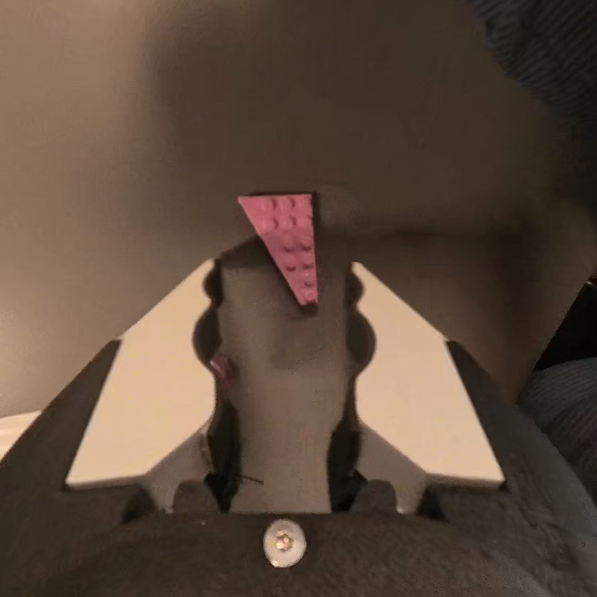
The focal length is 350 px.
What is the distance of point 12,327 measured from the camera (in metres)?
0.142

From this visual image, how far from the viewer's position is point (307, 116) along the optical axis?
15.1cm

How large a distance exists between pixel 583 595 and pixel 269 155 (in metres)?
0.153

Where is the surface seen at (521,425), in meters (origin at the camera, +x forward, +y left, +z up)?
(0.073, -0.045, -0.026)

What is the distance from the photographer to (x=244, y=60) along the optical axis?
0.468ft

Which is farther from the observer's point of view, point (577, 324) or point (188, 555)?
point (577, 324)

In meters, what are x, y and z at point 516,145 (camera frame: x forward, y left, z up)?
(0.172, -0.103, 0.073)

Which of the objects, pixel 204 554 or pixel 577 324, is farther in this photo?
pixel 577 324

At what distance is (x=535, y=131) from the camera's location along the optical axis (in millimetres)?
173

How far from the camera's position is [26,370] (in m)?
0.145

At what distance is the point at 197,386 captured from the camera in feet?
0.258

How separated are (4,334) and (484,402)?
17.4cm

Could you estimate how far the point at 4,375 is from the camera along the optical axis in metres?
0.144

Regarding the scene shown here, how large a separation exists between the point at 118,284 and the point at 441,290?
0.150 m

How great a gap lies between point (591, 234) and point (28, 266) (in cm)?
26.6

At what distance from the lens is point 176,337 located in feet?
0.302
